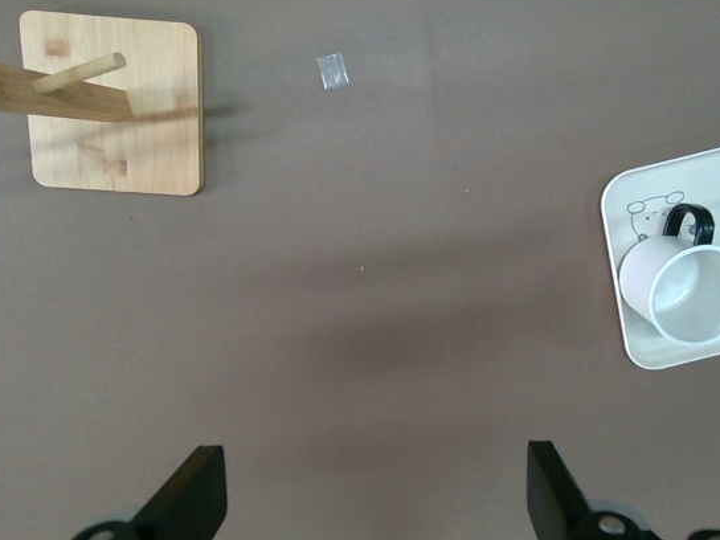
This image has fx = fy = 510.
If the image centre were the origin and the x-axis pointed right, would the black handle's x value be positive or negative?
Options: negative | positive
positive
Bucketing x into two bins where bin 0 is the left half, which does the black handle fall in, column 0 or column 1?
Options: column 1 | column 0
column 1
